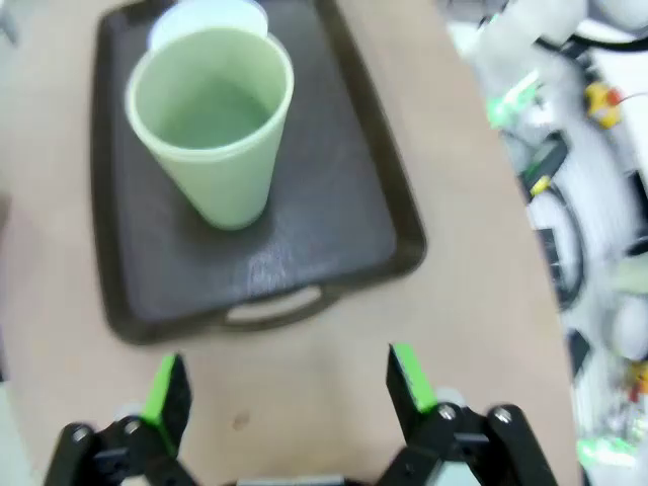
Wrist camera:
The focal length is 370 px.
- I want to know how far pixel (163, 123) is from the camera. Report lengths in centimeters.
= 21.1
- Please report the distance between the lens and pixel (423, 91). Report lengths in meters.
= 0.390
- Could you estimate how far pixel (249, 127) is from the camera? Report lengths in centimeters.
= 27.5
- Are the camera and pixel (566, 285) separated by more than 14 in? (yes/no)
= yes
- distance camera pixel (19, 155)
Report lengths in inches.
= 12.2
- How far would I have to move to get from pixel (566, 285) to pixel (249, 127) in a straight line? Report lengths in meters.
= 0.559
